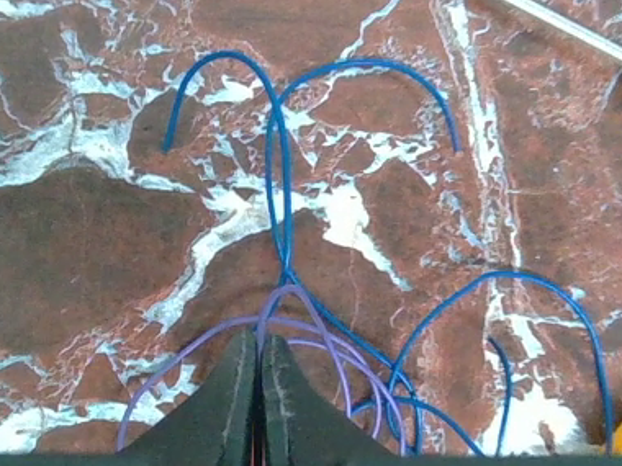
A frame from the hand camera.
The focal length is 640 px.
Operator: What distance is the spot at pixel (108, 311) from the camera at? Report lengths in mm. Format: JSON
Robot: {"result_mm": 195}
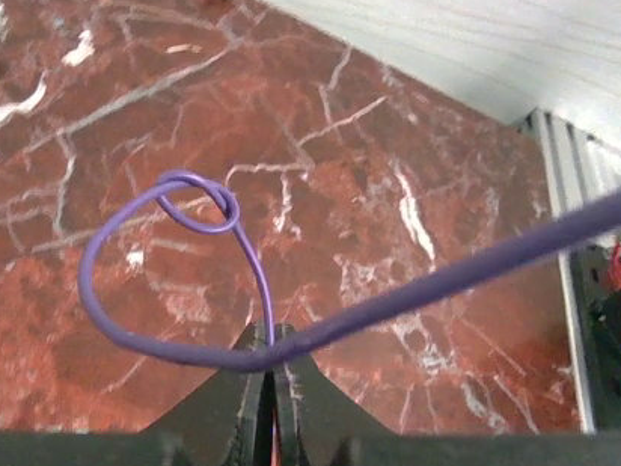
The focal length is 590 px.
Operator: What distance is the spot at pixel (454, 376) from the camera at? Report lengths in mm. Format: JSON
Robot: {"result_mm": 381}
